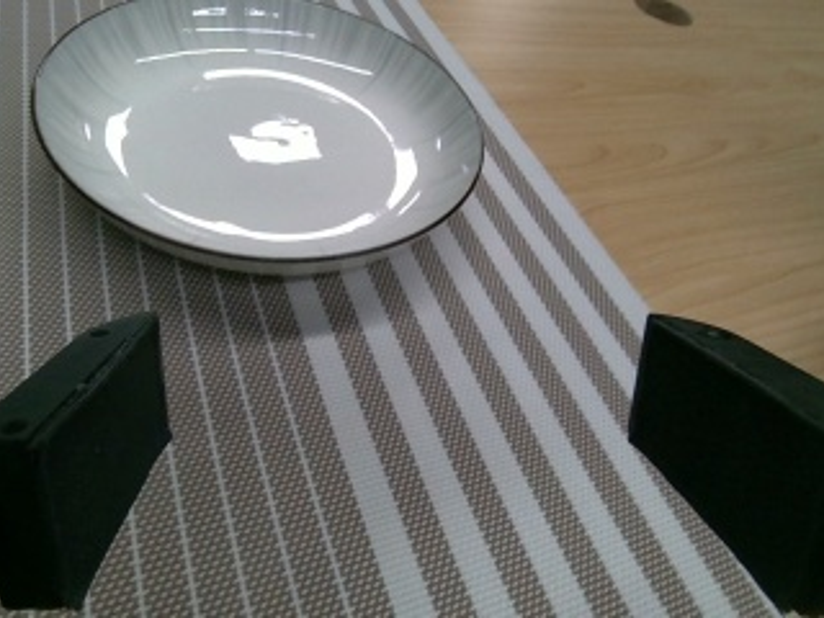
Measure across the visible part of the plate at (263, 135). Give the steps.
Actual size ≈ 17.1 cm
Edge pixels: (39, 137), (480, 137)
Size in the image = 480 - 39 = 441 px
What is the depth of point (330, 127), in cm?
27.4
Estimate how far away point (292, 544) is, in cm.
15.8
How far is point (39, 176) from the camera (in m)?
0.222
